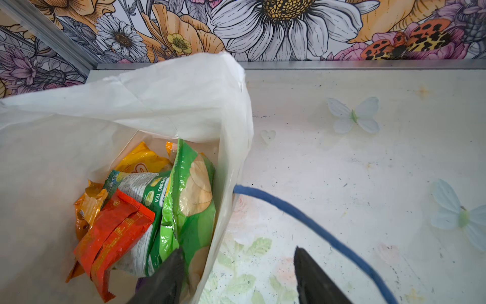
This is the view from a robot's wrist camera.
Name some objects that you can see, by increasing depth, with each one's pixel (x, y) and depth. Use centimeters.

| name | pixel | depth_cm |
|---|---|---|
| green chip bag | [187, 222] | 18.6 |
| red snack packet | [123, 220] | 19.9 |
| yellow snack packet | [93, 202] | 23.7 |
| yellow snack packet | [82, 226] | 25.5 |
| yellow snack packet | [141, 159] | 31.4 |

